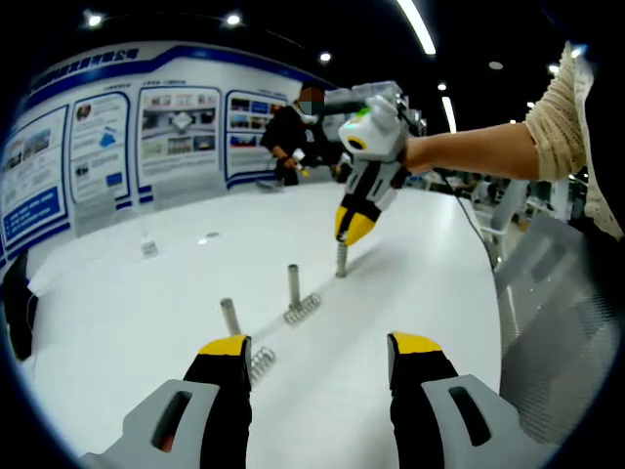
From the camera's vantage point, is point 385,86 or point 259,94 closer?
point 385,86

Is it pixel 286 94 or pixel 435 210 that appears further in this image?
pixel 286 94

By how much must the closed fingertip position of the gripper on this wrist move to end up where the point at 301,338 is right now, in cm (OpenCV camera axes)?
(-1.8, 4.4, 8.1)

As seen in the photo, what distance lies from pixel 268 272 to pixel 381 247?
0.776 feet

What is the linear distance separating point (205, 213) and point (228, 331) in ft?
2.014

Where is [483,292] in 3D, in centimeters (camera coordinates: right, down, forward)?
(27.4, 8.6, 24.7)

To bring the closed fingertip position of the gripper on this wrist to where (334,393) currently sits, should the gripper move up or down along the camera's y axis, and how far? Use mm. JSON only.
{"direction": "down", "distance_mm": 69}

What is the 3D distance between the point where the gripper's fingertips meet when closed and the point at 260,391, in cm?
8.7

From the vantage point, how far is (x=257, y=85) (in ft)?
6.551

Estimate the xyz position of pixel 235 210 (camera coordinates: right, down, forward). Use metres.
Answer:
(-0.292, -0.106, 0.716)

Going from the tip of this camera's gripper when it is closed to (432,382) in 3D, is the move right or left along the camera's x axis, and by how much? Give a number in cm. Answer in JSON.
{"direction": "right", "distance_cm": 3.9}

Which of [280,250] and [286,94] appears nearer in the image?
[280,250]

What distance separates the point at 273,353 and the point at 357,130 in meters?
0.265

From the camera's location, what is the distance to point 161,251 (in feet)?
1.227

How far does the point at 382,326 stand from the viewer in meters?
0.211

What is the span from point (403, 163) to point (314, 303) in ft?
0.721

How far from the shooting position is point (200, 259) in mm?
352

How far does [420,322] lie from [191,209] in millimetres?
900

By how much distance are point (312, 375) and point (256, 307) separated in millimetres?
118

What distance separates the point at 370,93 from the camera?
2031 mm

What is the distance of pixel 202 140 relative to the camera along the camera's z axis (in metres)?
1.757

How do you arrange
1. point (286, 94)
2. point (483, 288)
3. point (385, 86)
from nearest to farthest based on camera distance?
point (483, 288), point (385, 86), point (286, 94)

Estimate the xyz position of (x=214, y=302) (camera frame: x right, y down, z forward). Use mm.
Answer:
(-134, 83, 242)

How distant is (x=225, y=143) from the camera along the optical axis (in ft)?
6.485

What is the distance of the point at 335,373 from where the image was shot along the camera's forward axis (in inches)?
6.15

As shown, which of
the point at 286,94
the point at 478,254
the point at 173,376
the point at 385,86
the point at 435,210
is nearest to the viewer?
the point at 173,376

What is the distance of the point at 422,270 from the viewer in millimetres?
327
